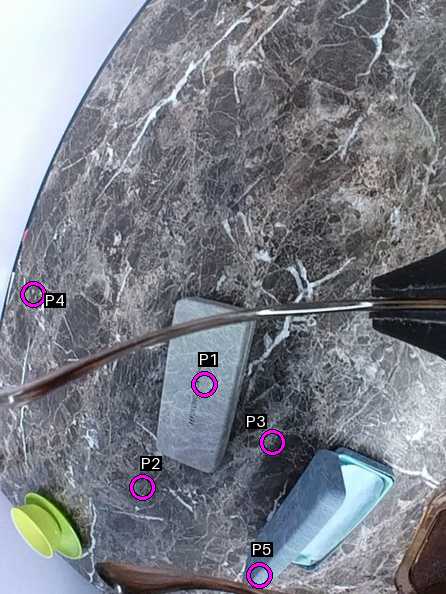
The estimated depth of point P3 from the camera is 11.3 inches.
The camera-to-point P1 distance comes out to 10.6 inches.
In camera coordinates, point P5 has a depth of 8.2 inches.
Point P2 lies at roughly 13.8 inches from the camera.
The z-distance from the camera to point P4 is 15.5 inches.
